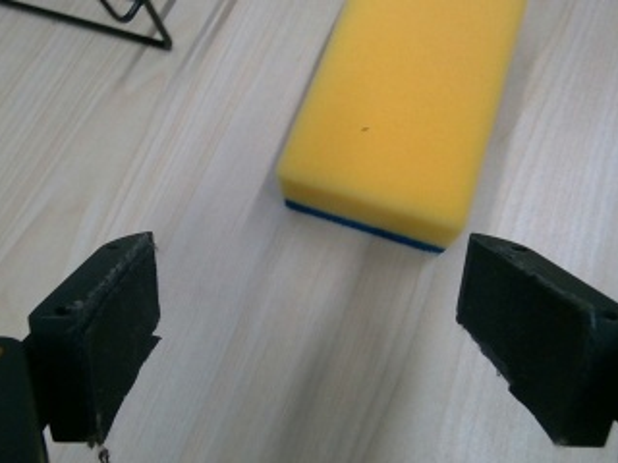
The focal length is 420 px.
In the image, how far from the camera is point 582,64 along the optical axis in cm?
20.1

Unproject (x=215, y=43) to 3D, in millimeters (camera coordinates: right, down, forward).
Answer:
(-50, -100, 219)

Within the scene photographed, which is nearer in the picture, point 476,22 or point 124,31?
point 476,22

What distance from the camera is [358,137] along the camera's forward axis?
157 mm

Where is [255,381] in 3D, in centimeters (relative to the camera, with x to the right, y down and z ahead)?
(-2.1, 5.9, 16.5)

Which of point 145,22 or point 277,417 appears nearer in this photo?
point 277,417

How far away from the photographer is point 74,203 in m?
0.195

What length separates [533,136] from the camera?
0.191m

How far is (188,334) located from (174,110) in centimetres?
11.2

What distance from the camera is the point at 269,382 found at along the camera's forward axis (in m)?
0.165

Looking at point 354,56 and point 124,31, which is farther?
point 124,31

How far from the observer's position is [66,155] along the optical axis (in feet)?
0.668

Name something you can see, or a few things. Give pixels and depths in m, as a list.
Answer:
- rack (167, 43): 0.214 m
- sponge (404, 116): 0.158 m

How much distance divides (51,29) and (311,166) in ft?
0.634

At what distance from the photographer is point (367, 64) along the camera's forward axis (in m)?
0.166

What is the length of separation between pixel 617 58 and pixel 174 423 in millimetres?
248

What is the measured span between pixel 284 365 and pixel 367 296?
1.71 inches

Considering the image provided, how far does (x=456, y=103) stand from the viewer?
0.159 metres
